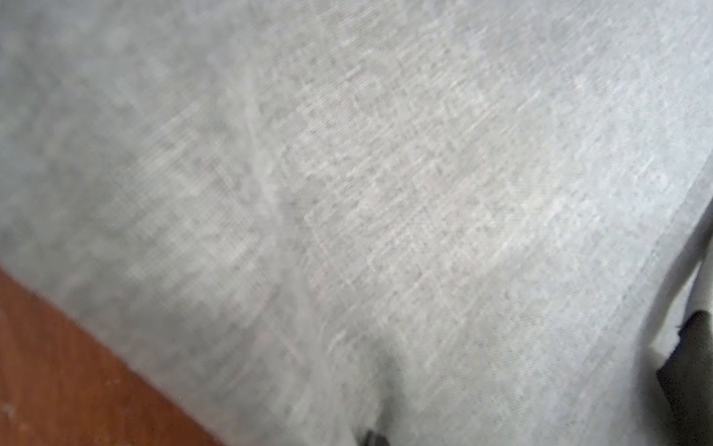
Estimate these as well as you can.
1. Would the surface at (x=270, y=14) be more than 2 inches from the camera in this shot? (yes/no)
Yes.
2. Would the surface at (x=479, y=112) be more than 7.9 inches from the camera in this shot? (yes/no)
No.
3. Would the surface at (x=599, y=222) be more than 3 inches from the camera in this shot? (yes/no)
Yes.
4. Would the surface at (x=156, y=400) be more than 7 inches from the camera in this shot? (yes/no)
No.
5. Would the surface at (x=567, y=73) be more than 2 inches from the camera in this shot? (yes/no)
Yes.
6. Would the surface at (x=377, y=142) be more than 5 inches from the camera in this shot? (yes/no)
No.
